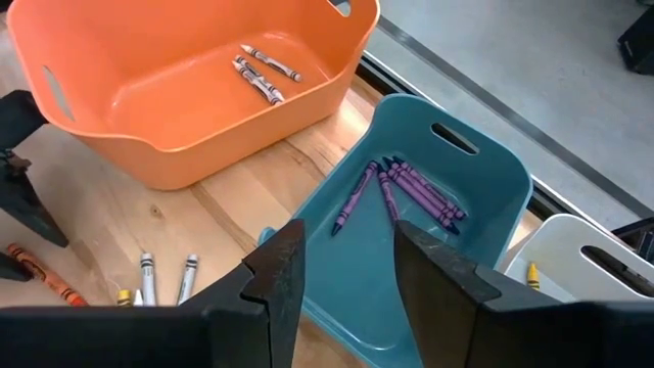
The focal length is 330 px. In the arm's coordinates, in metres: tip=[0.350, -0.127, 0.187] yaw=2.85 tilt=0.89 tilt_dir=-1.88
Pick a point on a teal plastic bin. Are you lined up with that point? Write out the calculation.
Teal plastic bin: at (353, 303)
Where the gripper would land, going straight down: (332, 321)
Offset right in the picture ≈ 0.018 m
Offset up in the picture ≈ 0.015 m
Picture right, in the arm's axes = (cos(yaw), sin(yaw)) = (cos(2.85), sin(2.85)) = (-0.958, 0.287)
Picture up, in the arm's axes = (-sin(yaw), cos(yaw)) = (-0.287, -0.958)
Move = offset right × picture right + offset up × picture up = 0.018 × (-0.958, 0.287) + 0.015 × (-0.287, -0.958) = (-0.022, -0.009) m
Target = tip + move = (0.350, -0.127) + (-0.022, -0.009) = (0.328, -0.136) m
Distance to move = √((-0.022)² + (-0.009)²) = 0.024 m
Lined up (within 0.02 m)? 0.024 ≥ 0.02, so no
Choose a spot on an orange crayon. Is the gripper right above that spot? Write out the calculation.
Orange crayon: at (44, 274)
Where the gripper would land, going straight down: (332, 321)
Offset right in the picture ≈ -0.238 m
Offset up in the picture ≈ 0.032 m
Picture right, in the arm's axes = (cos(yaw), sin(yaw)) = (cos(2.85), sin(2.85)) = (-0.958, 0.287)
Picture up, in the arm's axes = (-sin(yaw), cos(yaw)) = (-0.287, -0.958)
Move = offset right × picture right + offset up × picture up = -0.238 × (-0.958, 0.287) + 0.032 × (-0.287, -0.958) = (0.219, -0.099) m
Target = tip + move = (0.350, -0.127) + (0.219, -0.099) = (0.569, -0.226) m
Distance to move = √(0.219² + (-0.099)²) = 0.240 m
Lined up (within 0.02 m)? 0.240 ≥ 0.02, so no
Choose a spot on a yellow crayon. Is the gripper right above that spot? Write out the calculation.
Yellow crayon: at (532, 272)
Where the gripper would land, going straight down: (332, 321)
Offset right in the picture ≈ 0.182 m
Offset up in the picture ≈ 0.041 m
Picture right, in the arm's axes = (cos(yaw), sin(yaw)) = (cos(2.85), sin(2.85)) = (-0.958, 0.287)
Picture up, in the arm's axes = (-sin(yaw), cos(yaw)) = (-0.287, -0.958)
Move = offset right × picture right + offset up × picture up = 0.182 × (-0.958, 0.287) + 0.041 × (-0.287, -0.958) = (-0.186, 0.013) m
Target = tip + move = (0.350, -0.127) + (-0.186, 0.013) = (0.164, -0.114) m
Distance to move = √((-0.186)² + 0.013²) = 0.186 m
Lined up (within 0.02 m)? 0.186 ≥ 0.02, so no
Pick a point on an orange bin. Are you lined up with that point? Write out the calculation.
Orange bin: at (139, 87)
Where the gripper would land, going straight down: (332, 321)
Offset right in the picture ≈ -0.216 m
Offset up in the picture ≈ 0.240 m
Picture right, in the arm's axes = (cos(yaw), sin(yaw)) = (cos(2.85), sin(2.85)) = (-0.958, 0.287)
Picture up, in the arm's axes = (-sin(yaw), cos(yaw)) = (-0.287, -0.958)
Move = offset right × picture right + offset up × picture up = -0.216 × (-0.958, 0.287) + 0.240 × (-0.287, -0.958) = (0.138, -0.292) m
Target = tip + move = (0.350, -0.127) + (0.138, -0.292) = (0.488, -0.419) m
Distance to move = √(0.138² + (-0.292)²) = 0.323 m
Lined up (within 0.02 m)? 0.323 ≥ 0.02, so no
